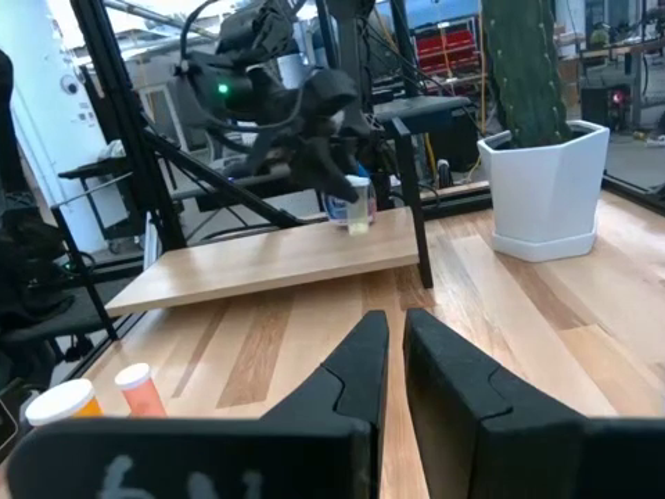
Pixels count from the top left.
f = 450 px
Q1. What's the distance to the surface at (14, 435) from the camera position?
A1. Around 423 millimeters.

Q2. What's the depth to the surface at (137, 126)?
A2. Around 710 millimeters.

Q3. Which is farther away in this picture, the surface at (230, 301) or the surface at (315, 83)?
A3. The surface at (230, 301).

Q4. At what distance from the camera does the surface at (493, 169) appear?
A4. Around 517 millimeters.

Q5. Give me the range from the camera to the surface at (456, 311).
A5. Around 480 millimeters.

